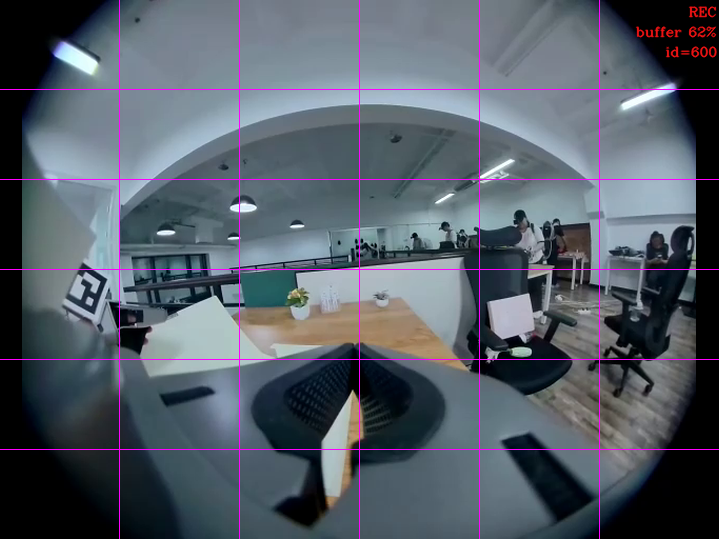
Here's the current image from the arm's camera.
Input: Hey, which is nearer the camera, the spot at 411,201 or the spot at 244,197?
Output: the spot at 244,197
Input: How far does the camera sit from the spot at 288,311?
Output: about 2.7 ft
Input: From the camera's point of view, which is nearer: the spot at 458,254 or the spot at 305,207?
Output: the spot at 458,254
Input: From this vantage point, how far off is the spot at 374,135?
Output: about 8.8 ft
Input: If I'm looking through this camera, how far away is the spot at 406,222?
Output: about 17.5 ft
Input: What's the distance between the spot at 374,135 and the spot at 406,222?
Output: about 10.5 ft
